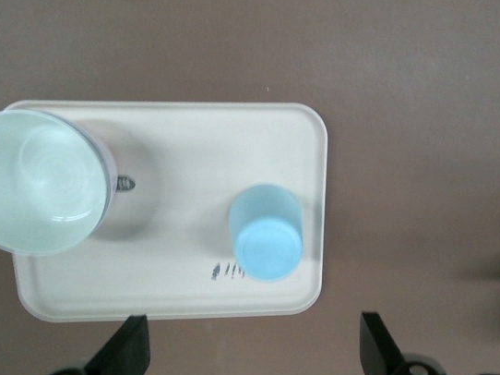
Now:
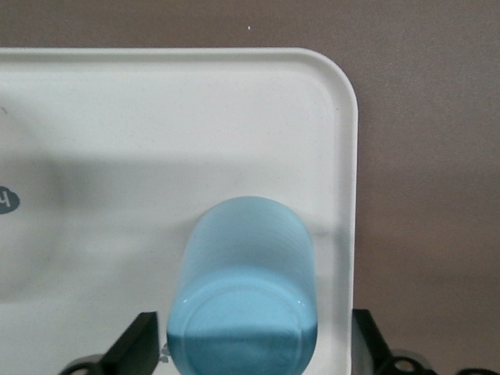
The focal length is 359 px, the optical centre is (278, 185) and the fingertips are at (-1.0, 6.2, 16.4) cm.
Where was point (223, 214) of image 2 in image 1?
[253, 192]
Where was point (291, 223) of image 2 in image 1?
[289, 198]
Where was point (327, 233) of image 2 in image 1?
[309, 204]
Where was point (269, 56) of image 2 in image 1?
[279, 107]
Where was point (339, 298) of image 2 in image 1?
[315, 241]
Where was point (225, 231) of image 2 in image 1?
[256, 201]
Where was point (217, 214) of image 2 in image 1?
[249, 192]
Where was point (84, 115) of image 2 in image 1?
[174, 137]
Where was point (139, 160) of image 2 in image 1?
[204, 162]
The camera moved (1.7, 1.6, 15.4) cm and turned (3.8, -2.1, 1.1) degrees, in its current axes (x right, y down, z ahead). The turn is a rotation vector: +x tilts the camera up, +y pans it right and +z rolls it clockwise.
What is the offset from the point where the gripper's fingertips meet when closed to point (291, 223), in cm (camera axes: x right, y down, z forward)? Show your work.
In image 1: (289, 198)
Lens distortion: small
Corrected for the turn = (289, 198) rotated by (-3.8, 2.1, -1.1) degrees = (303, 222)
Parallax in x = 303 − 291 = 12 px
Pixels from centre = 303 − 278 = 25 px
Depth = (focal length × move right − pixels from centre × move ahead) / parallax = (359 × 1.7 − 25 × 15.4) / 12 = (610.3 − 385) / 12 = 225.3 / 12 = 18.8 cm
Right of the camera = (x − centre x) × depth / focal length = (291 − 278) × 18.8 / 359 = 0.7 cm
Down from the camera = (y − centre y) × depth / focal length = (223 − 185) × 18.8 / 359 = 2.0 cm
From the fingertips = (right, down, depth) − fingertips = (0.7, 2.0, 18.8) − (-1.0, 6.2, 16.4) = (1.7, -4.2, 2.4) cm
Would the fingertips close on that exact spot? no
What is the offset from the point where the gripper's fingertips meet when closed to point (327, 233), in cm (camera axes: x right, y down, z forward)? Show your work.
In image 1: (309, 204)
Lens distortion: small
Corrected for the turn = (309, 204) rotated by (-3.8, 2.1, -1.1) degrees = (323, 227)
Parallax in y = 227 − 233 = -6 px, too small to triangulate
Depth by eye ≈ 20.8 cm
Right of the camera = (x − centre x) × depth / focal length = (327 − 278) × 20.8 / 359 = 2.8 cm
Down from the camera = (y − centre y) × depth / focal length = (233 − 185) × 20.8 / 359 = 2.8 cm
From the fingertips = (right, down, depth) − fingertips = (2.8, 2.8, 20.8) − (-1.0, 6.2, 16.4) = (3.8, -3.4, 4.4) cm
Would the fingertips close on that exact spot? no
